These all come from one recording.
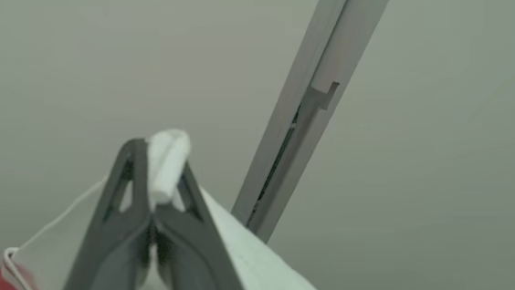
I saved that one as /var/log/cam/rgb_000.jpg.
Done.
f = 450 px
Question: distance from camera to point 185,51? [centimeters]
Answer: About 47.6 cm.

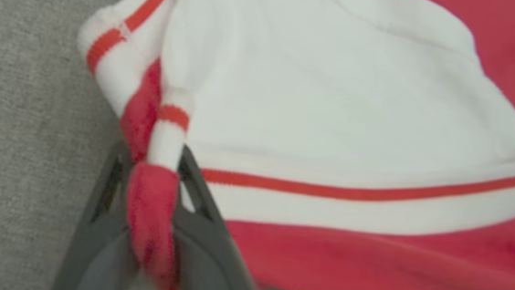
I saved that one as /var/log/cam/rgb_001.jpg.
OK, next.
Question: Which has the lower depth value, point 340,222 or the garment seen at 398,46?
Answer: It's point 340,222.

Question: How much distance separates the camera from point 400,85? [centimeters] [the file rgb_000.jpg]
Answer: Somewhere near 54.6 cm.

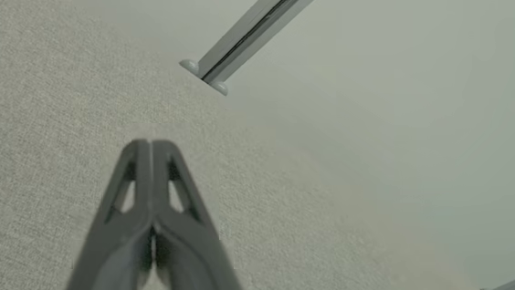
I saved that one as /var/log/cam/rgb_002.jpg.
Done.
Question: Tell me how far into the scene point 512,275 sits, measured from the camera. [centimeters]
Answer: Around 134.3 cm.

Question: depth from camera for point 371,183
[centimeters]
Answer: Estimated at 107.2 cm.

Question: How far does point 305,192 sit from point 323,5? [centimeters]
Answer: It's about 41.9 cm.

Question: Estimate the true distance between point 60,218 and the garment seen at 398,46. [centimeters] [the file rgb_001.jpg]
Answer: 14.3 cm or so.

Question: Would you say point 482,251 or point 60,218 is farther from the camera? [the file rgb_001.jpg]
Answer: Point 482,251 is deeper.

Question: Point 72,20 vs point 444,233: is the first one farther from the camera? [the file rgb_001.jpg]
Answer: no

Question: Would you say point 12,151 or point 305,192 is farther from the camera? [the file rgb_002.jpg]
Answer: Point 305,192.

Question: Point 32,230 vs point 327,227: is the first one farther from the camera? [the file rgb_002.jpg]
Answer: no

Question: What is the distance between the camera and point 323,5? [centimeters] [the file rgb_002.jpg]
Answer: 78.2 cm.

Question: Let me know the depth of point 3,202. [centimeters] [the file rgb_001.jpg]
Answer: Around 10.6 cm.

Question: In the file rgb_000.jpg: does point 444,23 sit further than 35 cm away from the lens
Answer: yes

